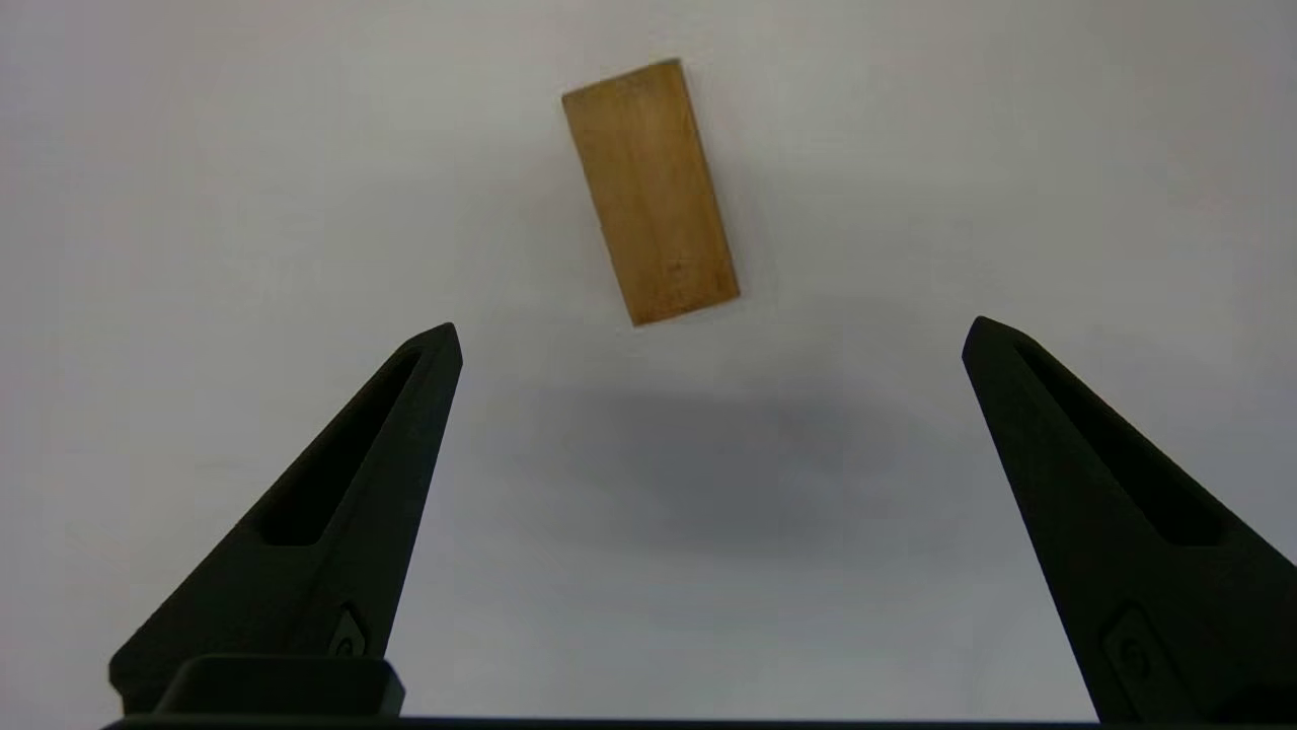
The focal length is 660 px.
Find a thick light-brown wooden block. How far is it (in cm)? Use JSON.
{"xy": [632, 125], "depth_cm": 17.4}
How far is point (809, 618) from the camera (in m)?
0.245
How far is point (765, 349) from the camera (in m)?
0.216
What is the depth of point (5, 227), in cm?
20.0
